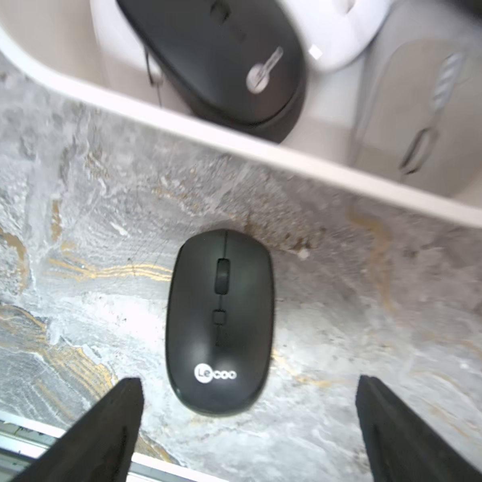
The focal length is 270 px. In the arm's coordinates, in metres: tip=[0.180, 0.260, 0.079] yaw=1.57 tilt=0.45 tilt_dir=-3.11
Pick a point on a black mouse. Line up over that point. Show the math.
Black mouse: at (220, 297)
Going straight down, the gripper lands at: (255, 340)
Error right in the image ≈ -0.018 m
Error up in the image ≈ 0.021 m
Image right, in the arm's axes = (cos(yaw), sin(yaw)) = (cos(1.57), sin(1.57)) = (0.001, 1.000)
Image up, in the arm's axes = (-sin(yaw), cos(yaw)) = (-1.000, 0.001)
Move = error right · image right + error up · image up = -0.018 · (0.001, 1.000) + 0.021 · (-1.000, 0.001) = (-0.021, -0.018) m
Goal = tip + move = (0.180, 0.260) + (-0.021, -0.018) = (0.159, 0.242) m
Length of the move = √((-0.021)² + (-0.018)²) = 0.028 m
Lined up already (within 0.02 m)? 0.028 ≥ 0.02, so no
